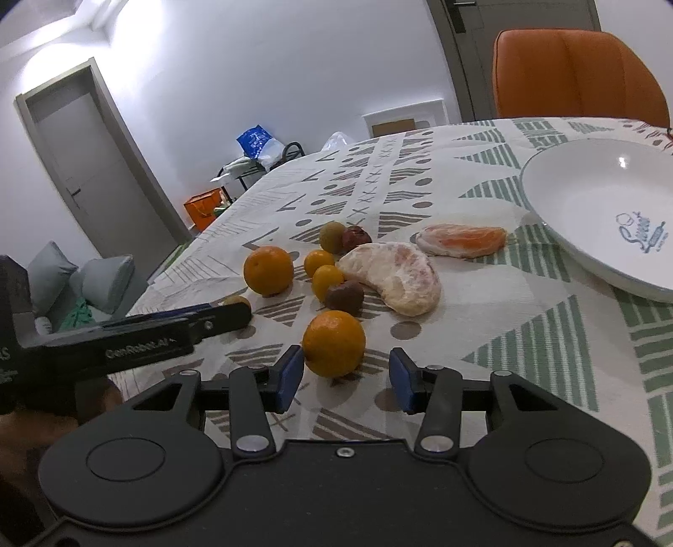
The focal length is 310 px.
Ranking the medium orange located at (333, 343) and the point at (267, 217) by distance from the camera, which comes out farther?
the point at (267, 217)
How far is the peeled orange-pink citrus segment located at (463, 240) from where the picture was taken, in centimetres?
20.6 cm
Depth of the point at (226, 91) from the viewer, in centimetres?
172.7 cm
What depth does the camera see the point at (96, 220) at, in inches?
72.8 in
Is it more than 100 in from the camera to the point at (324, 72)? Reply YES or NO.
NO
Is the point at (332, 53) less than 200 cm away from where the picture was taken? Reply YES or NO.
YES
